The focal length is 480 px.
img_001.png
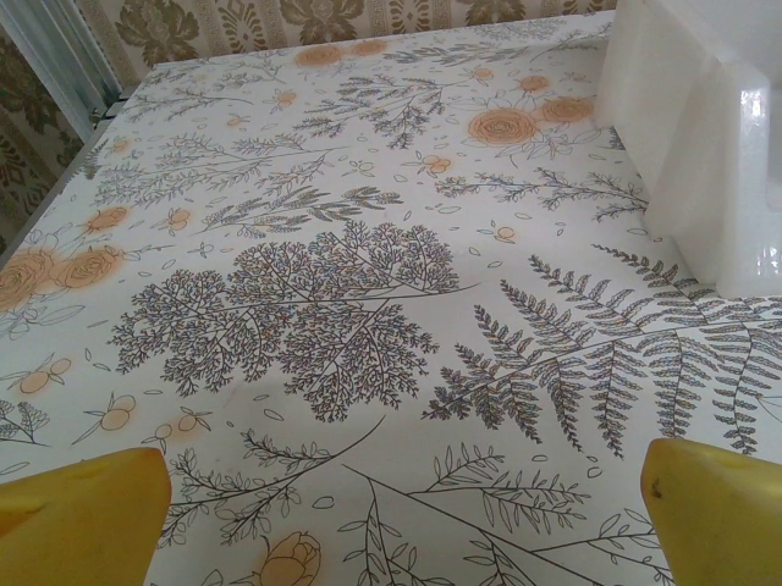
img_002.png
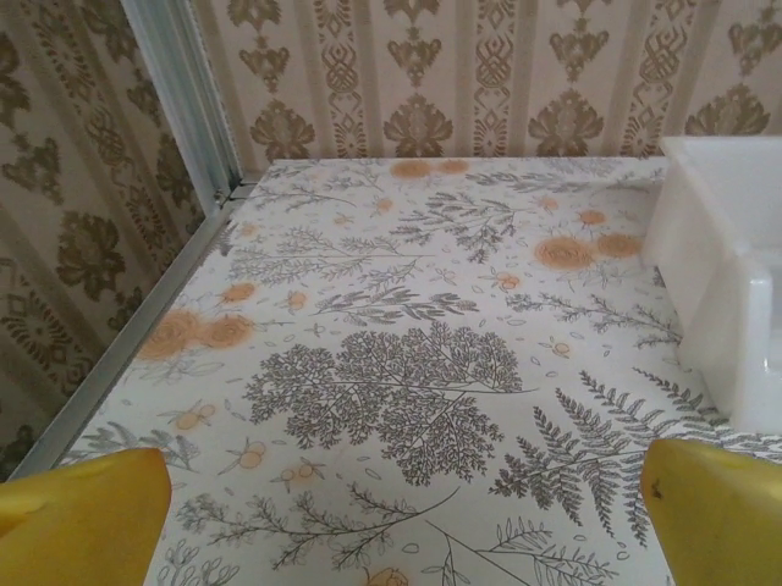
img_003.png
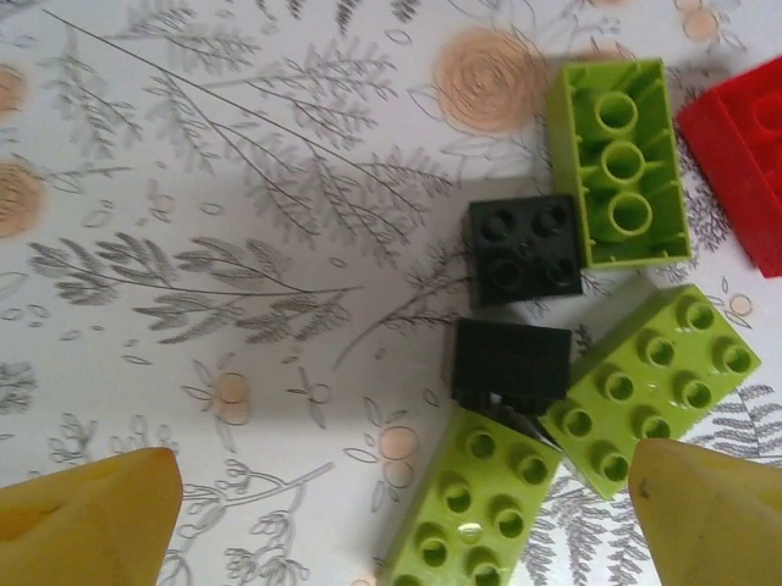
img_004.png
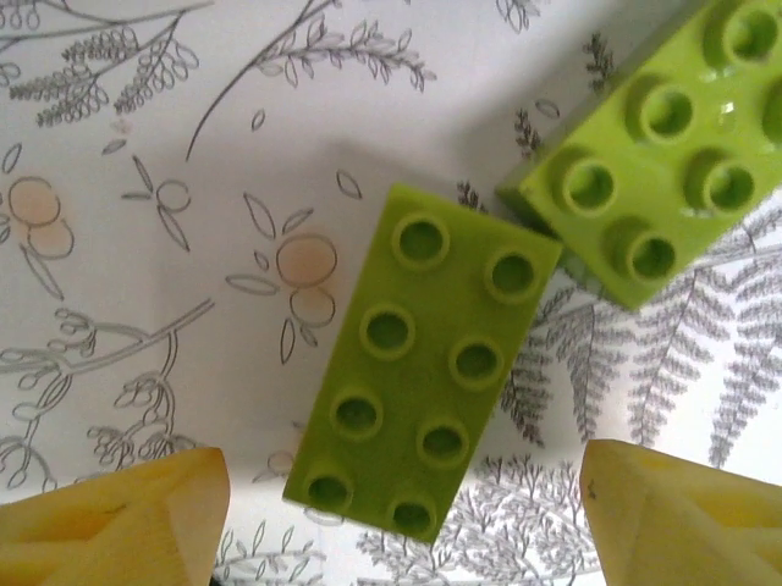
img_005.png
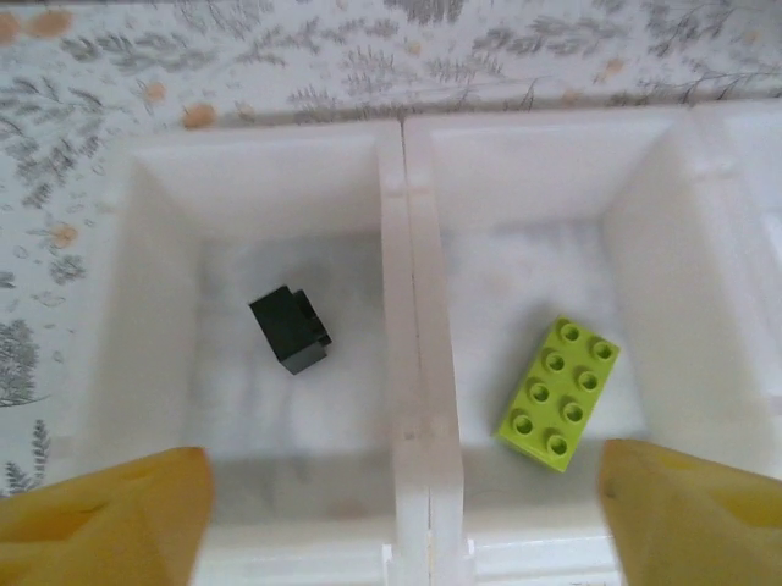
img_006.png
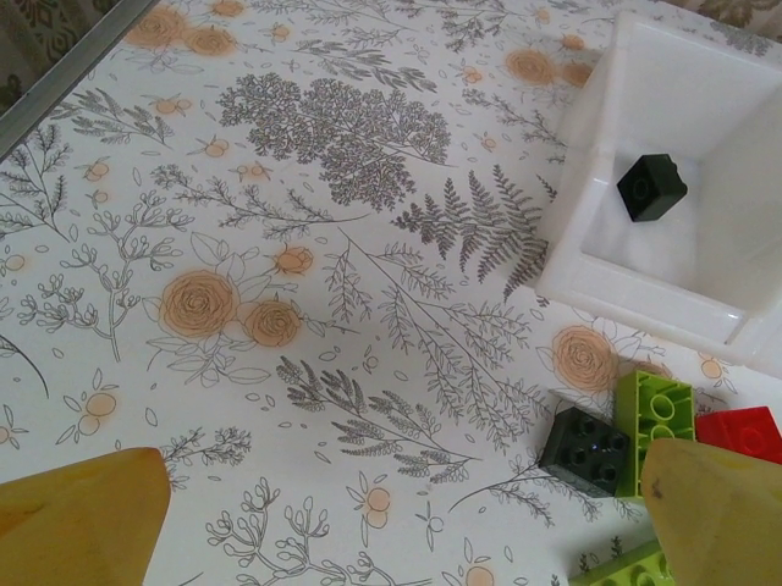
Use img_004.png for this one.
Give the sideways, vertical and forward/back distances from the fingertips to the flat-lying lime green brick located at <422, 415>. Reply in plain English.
Seen from the gripper's frame, the fingertips reach the flat-lying lime green brick located at <422, 415> by moving 0.003 meters to the right, 0.014 meters up and 0.001 meters back.
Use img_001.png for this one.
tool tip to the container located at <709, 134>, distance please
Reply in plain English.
From the end effector fingertips to the container located at <709, 134> it is 0.151 meters.
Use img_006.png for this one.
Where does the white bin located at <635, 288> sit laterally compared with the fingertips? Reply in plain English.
In the left-right direction, the white bin located at <635, 288> is displaced from the claw by 0.122 meters to the right.
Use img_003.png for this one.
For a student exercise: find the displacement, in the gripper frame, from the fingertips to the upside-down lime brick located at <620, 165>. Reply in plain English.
The gripper-frame move from the fingertips to the upside-down lime brick located at <620, 165> is 0.069 meters to the right, 0.043 meters up and 0.084 meters forward.
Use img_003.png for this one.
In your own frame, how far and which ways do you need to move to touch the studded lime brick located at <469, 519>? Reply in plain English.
For the jaws to reach the studded lime brick located at <469, 519>, they need to travel 0.019 meters to the right, 0.045 meters down and 0.024 meters forward.
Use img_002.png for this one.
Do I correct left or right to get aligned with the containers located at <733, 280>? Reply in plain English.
Horizontally, the containers located at <733, 280> is offset from the gripper to the right.
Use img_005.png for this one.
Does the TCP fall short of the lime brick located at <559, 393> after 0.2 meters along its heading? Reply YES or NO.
NO.
